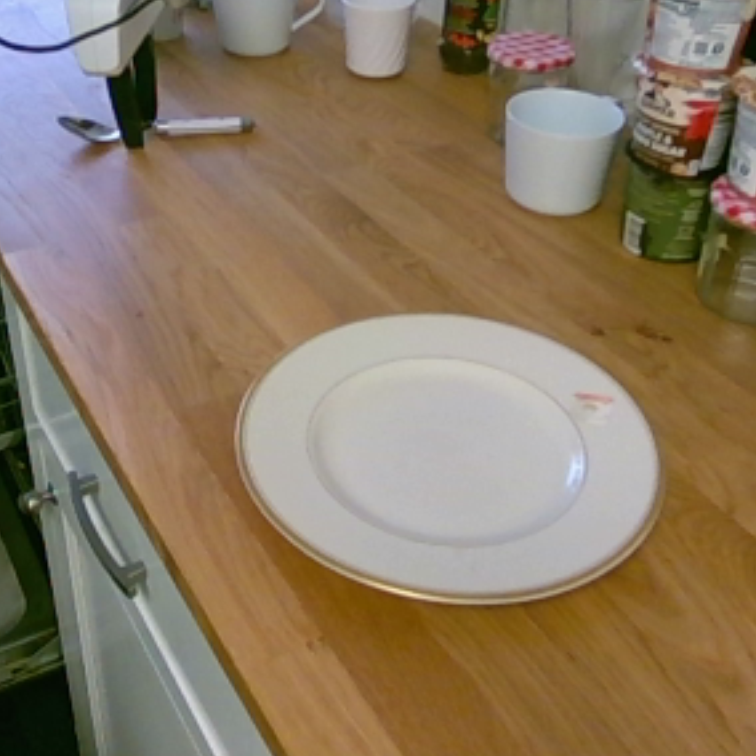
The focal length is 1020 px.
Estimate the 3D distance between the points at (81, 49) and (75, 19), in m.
0.025
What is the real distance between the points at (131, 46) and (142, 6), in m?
0.055
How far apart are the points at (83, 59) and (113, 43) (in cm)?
3.1
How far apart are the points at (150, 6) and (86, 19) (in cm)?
12.4
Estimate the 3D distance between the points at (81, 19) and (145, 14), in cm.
10.6
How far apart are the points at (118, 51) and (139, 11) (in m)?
0.084
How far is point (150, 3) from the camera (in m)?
0.985
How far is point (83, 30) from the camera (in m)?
0.878
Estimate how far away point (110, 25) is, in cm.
87.3
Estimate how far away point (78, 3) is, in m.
0.872
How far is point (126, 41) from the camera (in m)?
0.912
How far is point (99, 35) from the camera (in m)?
0.878
